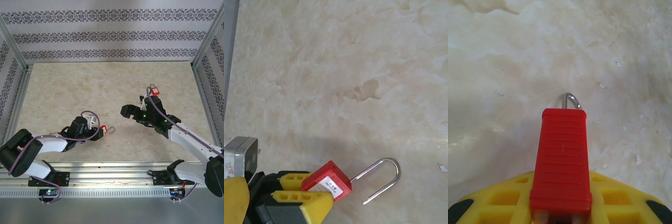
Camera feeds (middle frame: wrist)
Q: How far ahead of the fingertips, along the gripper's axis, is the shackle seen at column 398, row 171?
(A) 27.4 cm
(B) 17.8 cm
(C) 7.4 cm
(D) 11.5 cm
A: D
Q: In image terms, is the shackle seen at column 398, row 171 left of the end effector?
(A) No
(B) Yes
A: A
